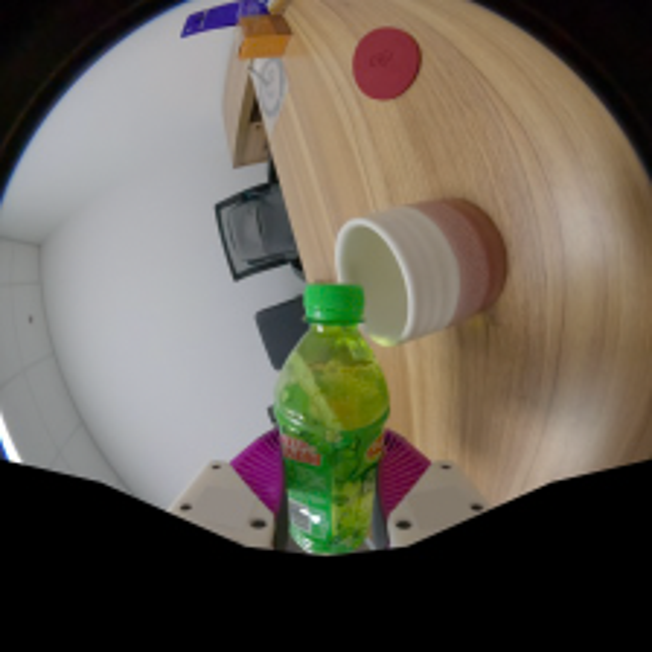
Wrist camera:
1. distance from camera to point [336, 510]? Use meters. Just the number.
0.099
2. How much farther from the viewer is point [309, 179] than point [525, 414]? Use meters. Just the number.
0.199
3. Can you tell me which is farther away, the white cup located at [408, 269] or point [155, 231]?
point [155, 231]
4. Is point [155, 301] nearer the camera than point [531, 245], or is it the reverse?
point [531, 245]
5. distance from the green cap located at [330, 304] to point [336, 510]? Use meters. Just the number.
0.099
